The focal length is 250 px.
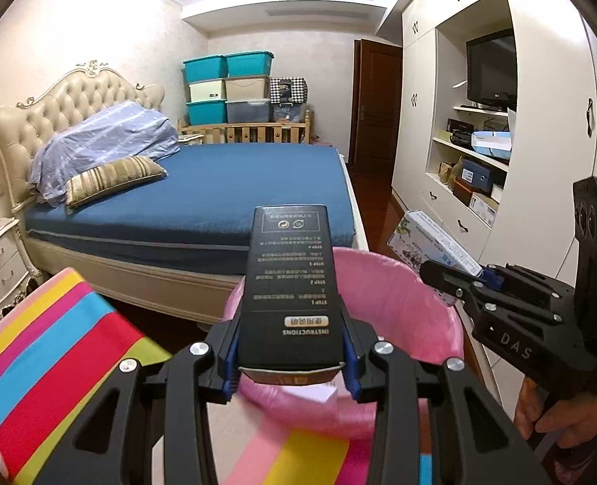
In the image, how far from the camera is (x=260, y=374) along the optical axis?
0.08 m

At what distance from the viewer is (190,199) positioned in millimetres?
867

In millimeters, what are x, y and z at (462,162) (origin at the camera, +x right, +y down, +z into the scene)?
(996, -479, 1188)

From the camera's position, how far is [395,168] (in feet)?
8.40

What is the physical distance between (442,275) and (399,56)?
3.94 metres

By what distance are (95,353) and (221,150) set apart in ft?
6.01

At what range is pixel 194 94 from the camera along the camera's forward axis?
2693mm

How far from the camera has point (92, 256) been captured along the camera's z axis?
0.81 m

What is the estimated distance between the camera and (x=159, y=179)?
1097mm

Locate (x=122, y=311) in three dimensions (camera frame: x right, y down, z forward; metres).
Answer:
(-0.915, 0.361, 1.006)

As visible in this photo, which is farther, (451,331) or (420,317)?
(420,317)

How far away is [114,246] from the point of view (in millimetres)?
769

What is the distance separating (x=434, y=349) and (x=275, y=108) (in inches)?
124.82

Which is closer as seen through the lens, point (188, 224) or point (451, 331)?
point (451, 331)

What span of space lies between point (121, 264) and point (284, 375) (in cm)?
99.8

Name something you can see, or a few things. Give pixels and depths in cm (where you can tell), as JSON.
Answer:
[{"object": "blue cover", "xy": [213, 195], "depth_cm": 89.4}, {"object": "black box", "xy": [291, 287], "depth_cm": 9.8}, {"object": "striped colourful rug", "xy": [54, 359]}, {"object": "pink bag", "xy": [392, 295], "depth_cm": 31.0}]

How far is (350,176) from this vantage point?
133.11 inches

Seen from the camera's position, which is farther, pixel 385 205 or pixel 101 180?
pixel 385 205
